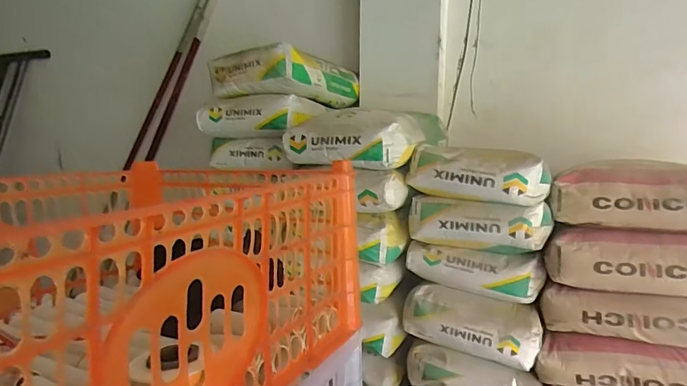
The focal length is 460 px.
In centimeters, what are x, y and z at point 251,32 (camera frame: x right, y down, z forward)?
(-43.3, -75.1, 216.6)

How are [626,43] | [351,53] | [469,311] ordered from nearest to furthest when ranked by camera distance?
[469,311] < [626,43] < [351,53]

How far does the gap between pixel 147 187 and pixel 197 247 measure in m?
0.320

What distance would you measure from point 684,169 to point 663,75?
23.14 inches

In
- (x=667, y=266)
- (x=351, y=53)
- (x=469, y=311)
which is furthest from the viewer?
(x=351, y=53)

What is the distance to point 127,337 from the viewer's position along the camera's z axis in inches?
8.14

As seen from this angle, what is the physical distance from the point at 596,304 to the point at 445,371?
1.340ft

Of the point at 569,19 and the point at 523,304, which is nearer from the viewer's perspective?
the point at 523,304

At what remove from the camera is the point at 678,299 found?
40.45 inches

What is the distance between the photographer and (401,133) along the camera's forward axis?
48.82 inches

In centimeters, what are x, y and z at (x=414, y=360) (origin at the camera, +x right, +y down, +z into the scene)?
(19.8, 46.5, 128.2)

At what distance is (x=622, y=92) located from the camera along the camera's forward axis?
5.199 feet

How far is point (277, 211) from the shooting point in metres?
0.312

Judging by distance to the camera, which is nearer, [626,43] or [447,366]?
[447,366]

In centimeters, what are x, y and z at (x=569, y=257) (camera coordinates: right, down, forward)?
(54.1, 15.4, 110.6)

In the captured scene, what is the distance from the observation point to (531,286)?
118.1cm

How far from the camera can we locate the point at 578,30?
155.2 cm

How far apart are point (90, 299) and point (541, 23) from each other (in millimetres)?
1699

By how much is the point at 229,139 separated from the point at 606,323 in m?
1.200

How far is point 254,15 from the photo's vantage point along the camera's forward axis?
216.7 centimetres

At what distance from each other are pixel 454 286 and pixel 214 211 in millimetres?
1067

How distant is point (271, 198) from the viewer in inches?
11.84

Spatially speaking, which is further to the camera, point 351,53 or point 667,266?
point 351,53
